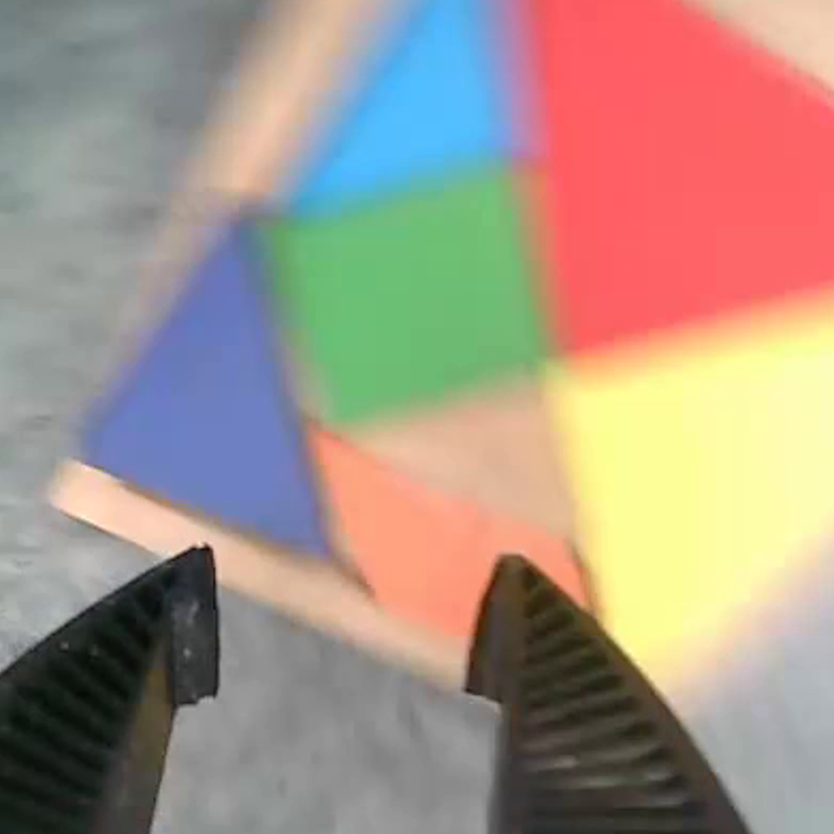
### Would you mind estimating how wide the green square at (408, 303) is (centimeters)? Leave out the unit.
3.7

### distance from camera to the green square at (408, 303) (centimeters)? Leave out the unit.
14.2

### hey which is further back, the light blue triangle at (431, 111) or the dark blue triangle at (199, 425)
dark blue triangle

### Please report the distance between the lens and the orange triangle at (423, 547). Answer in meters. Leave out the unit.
0.164

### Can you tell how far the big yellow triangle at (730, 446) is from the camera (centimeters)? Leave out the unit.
14.8

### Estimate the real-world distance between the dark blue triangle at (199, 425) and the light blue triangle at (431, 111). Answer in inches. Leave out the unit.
2.4

